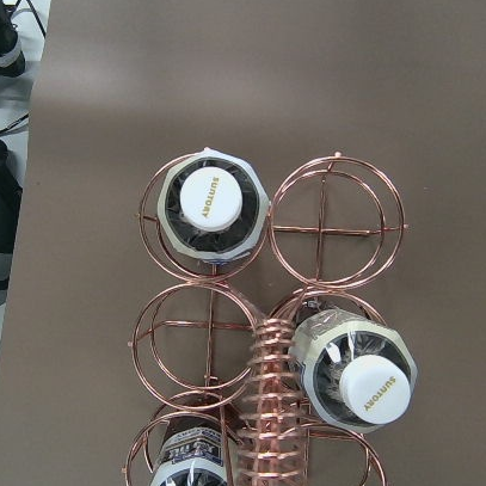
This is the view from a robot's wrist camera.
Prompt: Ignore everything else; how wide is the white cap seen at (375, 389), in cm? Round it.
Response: 3 centimetres

